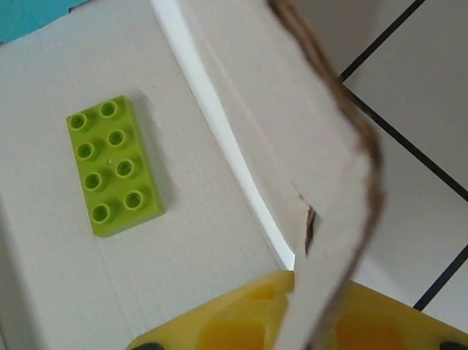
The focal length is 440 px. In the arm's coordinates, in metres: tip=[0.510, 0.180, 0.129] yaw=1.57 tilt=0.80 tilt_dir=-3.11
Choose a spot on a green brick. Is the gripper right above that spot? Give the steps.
Green brick: at (121, 191)
Where the gripper would land: (305, 292)
Error right in the picture ≈ -0.087 m
Error up in the picture ≈ 0.046 m
Picture right, in the arm's axes = (cos(yaw), sin(yaw)) = (cos(1.57), sin(1.57)) = (0.001, 1.000)
Picture up, in the arm's axes = (-sin(yaw), cos(yaw)) = (-1.000, 0.001)
Move = error right · picture right + error up · picture up = -0.087 · (0.001, 1.000) + 0.046 · (-1.000, 0.001) = (-0.046, -0.087) m
Goal = tip + move = (0.510, 0.180) + (-0.046, -0.087) = (0.464, 0.093) m
Length of the move = √((-0.046)² + (-0.087)²) = 0.098 m
Lined up (within 0.02 m)? 0.098 ≥ 0.02, so no
